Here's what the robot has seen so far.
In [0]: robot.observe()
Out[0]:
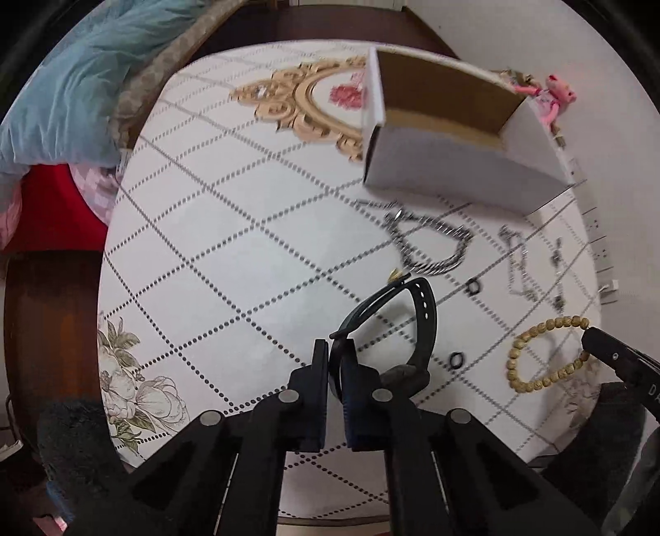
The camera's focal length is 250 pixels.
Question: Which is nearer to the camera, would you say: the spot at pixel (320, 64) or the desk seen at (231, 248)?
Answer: Of the spot at pixel (320, 64) and the desk seen at (231, 248), the camera is closer to the desk seen at (231, 248).

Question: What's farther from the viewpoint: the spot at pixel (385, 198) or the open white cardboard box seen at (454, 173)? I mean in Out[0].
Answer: Seen from the camera, of the spot at pixel (385, 198) and the open white cardboard box seen at (454, 173) the further one is the spot at pixel (385, 198).

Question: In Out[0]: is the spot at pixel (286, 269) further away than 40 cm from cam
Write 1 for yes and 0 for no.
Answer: 0

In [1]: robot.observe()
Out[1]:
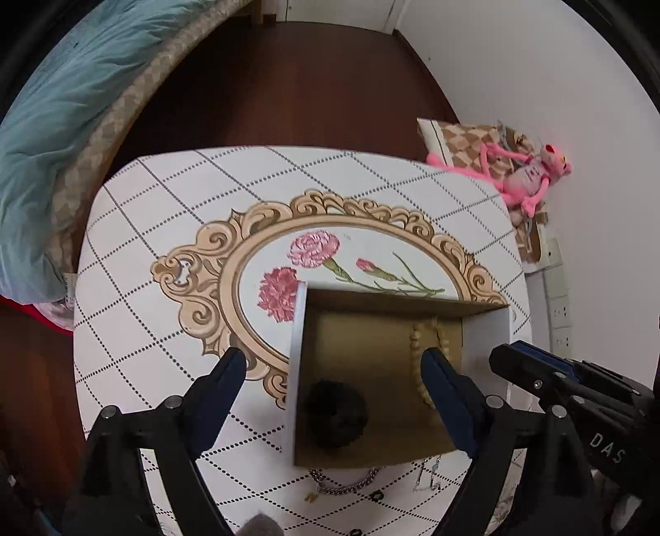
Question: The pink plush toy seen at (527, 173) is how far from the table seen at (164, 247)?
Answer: Between the table seen at (164, 247) and the pink plush toy seen at (527, 173), the distance is 84.0 cm.

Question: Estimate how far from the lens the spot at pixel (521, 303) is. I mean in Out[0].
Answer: Looking through the camera, the spot at pixel (521, 303) is about 18.0 cm away.

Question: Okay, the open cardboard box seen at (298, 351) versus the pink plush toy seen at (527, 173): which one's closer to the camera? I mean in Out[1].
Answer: Of the open cardboard box seen at (298, 351) and the pink plush toy seen at (527, 173), nearest the camera position is the open cardboard box.

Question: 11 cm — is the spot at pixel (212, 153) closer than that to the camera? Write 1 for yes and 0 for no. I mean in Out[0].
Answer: 0

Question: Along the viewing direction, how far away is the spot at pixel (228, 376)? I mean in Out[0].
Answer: The scene depth at the spot at pixel (228, 376) is 16.0 cm.

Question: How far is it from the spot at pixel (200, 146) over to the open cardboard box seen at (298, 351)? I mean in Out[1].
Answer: In the real scene, the spot at pixel (200, 146) and the open cardboard box seen at (298, 351) are separated by 92.4 cm, point to point.

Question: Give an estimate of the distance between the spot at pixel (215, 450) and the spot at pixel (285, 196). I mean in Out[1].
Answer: The segment joining the spot at pixel (215, 450) and the spot at pixel (285, 196) has a length of 26.2 cm.

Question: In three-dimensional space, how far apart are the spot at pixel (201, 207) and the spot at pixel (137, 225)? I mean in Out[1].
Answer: The estimated distance from the spot at pixel (137, 225) to the spot at pixel (201, 207) is 8.2 cm.

